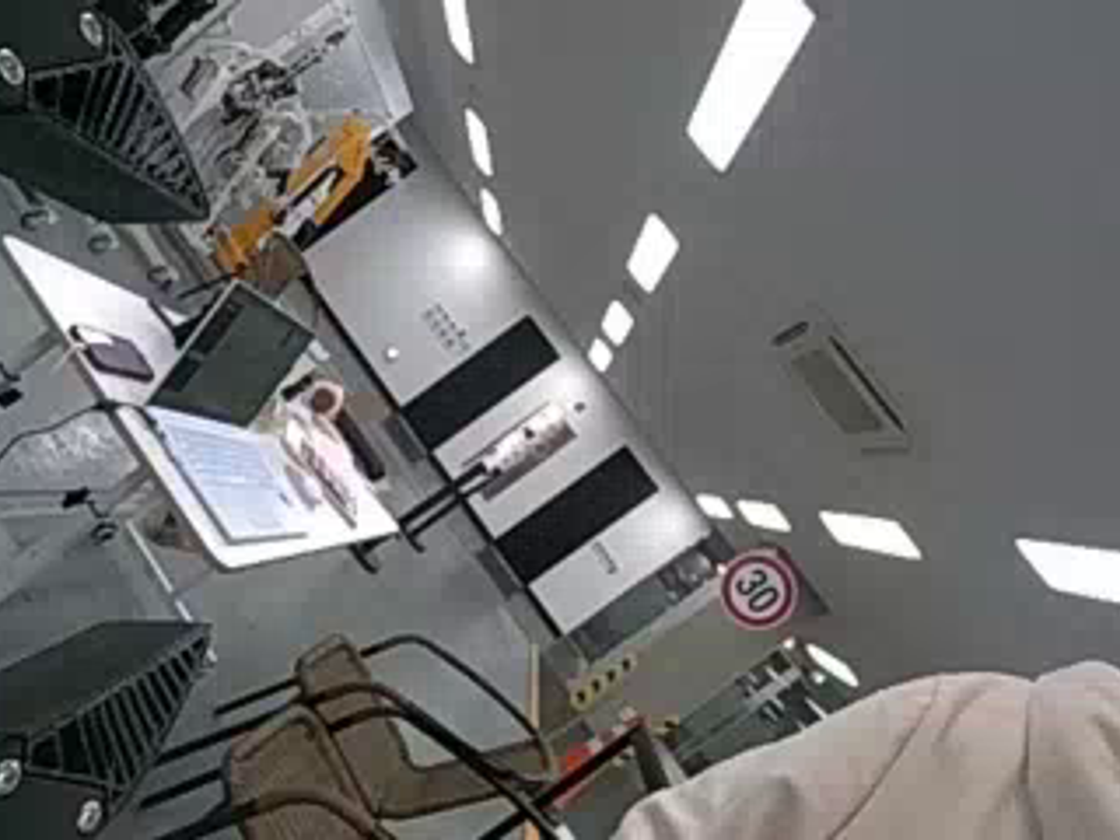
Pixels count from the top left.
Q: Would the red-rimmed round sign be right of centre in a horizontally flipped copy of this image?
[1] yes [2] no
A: 2
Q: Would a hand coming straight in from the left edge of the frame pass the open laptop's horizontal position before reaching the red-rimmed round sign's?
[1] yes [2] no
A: 1
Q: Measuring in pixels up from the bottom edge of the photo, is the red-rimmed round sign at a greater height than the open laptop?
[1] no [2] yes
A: 1
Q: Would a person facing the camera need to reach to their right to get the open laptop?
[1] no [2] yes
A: 2
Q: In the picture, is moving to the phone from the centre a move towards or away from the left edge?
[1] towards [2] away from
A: 1
